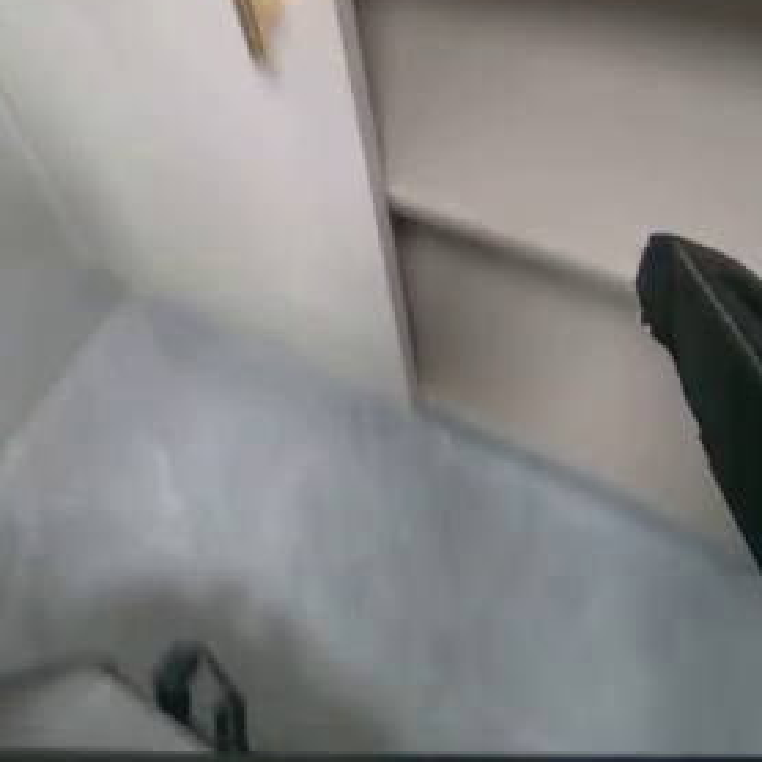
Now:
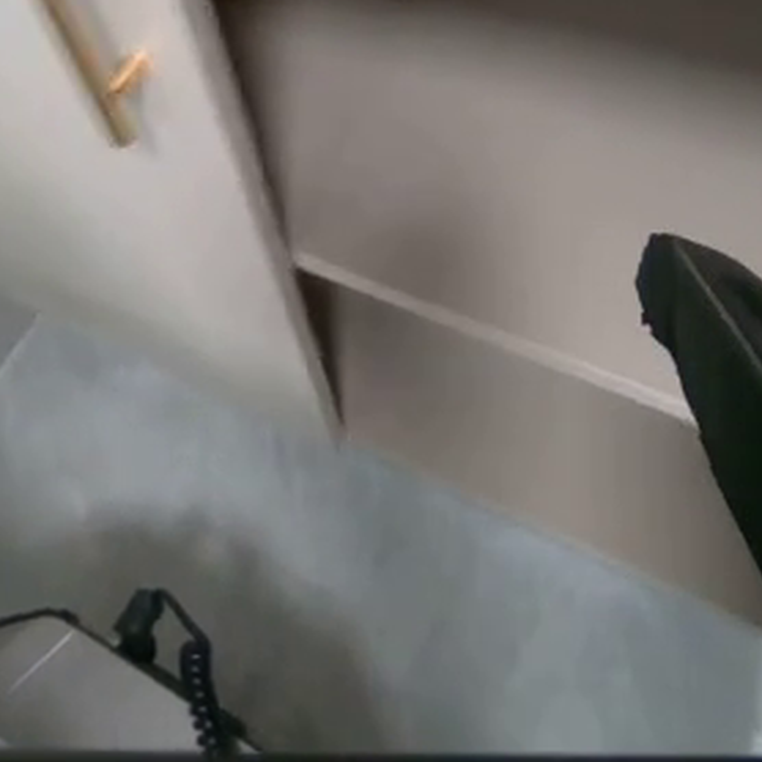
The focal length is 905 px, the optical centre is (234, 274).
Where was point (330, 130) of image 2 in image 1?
[426, 89]
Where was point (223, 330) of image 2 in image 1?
[317, 278]
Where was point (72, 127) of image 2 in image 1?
[208, 68]
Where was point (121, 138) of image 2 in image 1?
[264, 61]
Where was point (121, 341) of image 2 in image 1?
[214, 308]
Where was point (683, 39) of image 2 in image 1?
[745, 18]
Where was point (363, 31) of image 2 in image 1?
[457, 10]
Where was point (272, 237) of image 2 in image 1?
[375, 168]
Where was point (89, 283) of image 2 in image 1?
[194, 242]
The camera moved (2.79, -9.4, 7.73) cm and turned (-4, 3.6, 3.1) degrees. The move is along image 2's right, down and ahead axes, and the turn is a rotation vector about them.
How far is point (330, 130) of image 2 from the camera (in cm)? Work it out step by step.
Same point in image 1: (426, 89)
Lens distortion: small
Corrected for the turn = (426, 89) rotated by (4, -3.6, -3.1) degrees = (358, 16)
Parallax in y = 16 - 130 = -114 px
Pixels from centre = 16 - 274 = -258 px
Depth = (focal length * move down - pixels from centre * move ahead) / parallax = (905 * (-9.4) - (-258) * 7.73) / (-114) = (-8507 - (-1994.34)) / (-114) = -6512.66 / (-114) = 57.1 cm
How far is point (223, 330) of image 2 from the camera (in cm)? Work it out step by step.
Same point in image 1: (317, 278)
Lens distortion: small
Corrected for the turn = (317, 278) rotated by (4, -3.6, -3.1) degrees = (258, 212)
Parallax in y = 212 - 330 = -118 px
Pixels from centre = 212 - 274 = -62 px
Depth = (focal length * move down - pixels from centre * move ahead) / parallax = (905 * (-9.4) - (-62) * 7.73) / (-118) = (-8507 - (-479.26)) / (-118) = -8027.74 / (-118) = 68.0 cm
